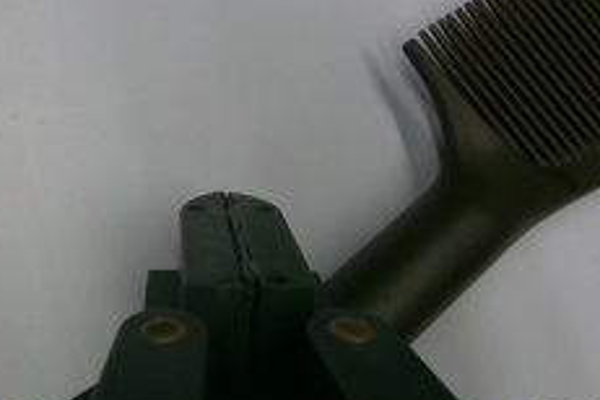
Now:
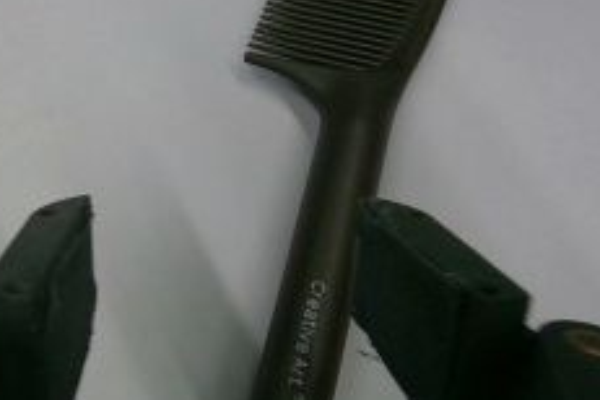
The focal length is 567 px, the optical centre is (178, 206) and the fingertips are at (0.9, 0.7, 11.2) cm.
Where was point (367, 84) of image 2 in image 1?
[515, 176]
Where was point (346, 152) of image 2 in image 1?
[439, 235]
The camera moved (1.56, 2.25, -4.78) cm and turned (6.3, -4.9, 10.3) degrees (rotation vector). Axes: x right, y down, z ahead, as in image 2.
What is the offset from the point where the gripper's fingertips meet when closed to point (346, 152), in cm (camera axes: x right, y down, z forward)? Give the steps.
Same point in image 1: (439, 235)
Lens distortion: small
Corrected for the turn = (439, 235) rotated by (-6.3, 4.9, -10.3) degrees = (509, 246)
Shift in x = 509 - 346 = 163 px
Pixels from centre = 509 - 178 = 331 px
Depth = (focal length · move right - pixels from centre · move ahead) / shift = (567 · 1.56 - 331 · (-4.78)) / 163 = (884.52 - (-1582.18)) / 163 = 2466.7 / 163 = 15.1 cm
Right of the camera = (x - centre x) · depth / focal length = (346 - 178) · 15.1 / 567 = 4.5 cm
Down from the camera = (y - centre y) · depth / focal length = (152 - 206) · 15.1 / 567 = -1.4 cm
From the fingertips = (right, down, depth) - fingertips = (4.5, -1.4, 15.1) - (0.9, 0.7, 11.2) = (3.6, -2.1, 3.9) cm
Is that point where the fingertips would close? no
